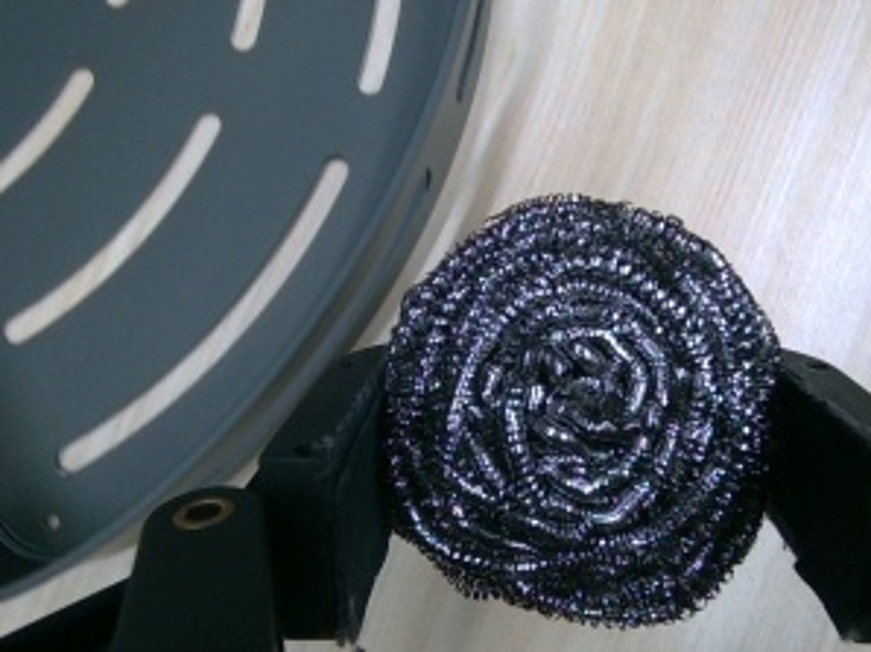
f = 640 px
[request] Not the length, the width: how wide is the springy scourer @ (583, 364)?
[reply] Approximately 5.2 centimeters.
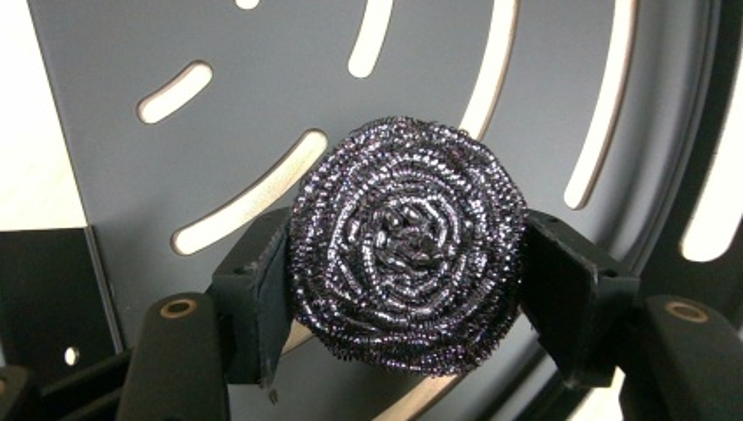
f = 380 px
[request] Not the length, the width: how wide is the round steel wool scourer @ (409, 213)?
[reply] Approximately 5.3 centimeters.
